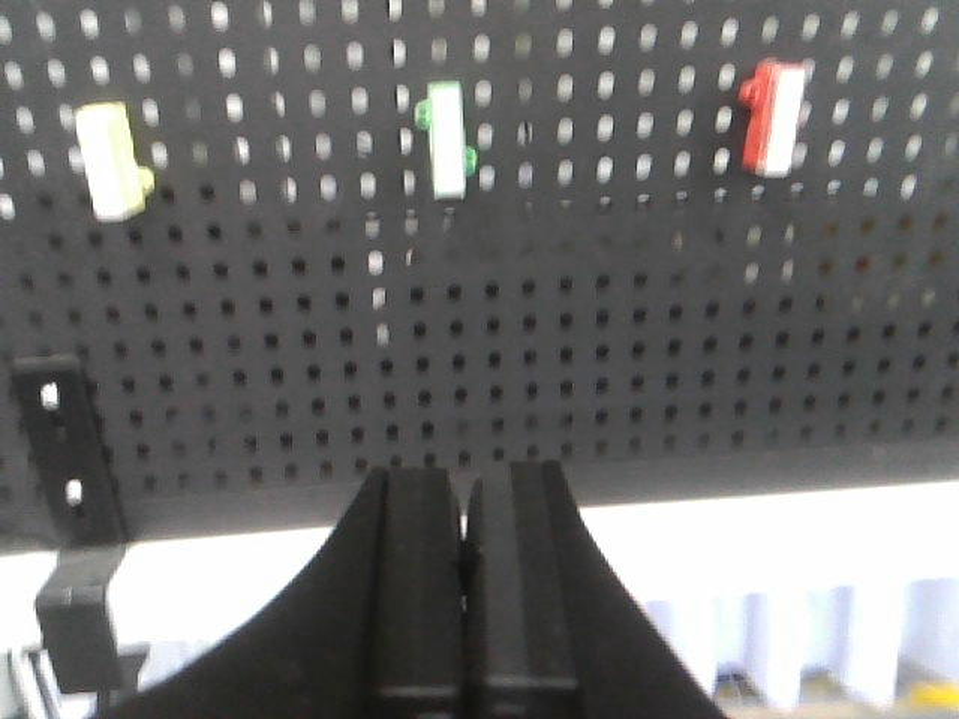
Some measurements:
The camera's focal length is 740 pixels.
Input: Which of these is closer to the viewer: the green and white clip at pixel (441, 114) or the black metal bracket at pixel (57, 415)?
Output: the green and white clip
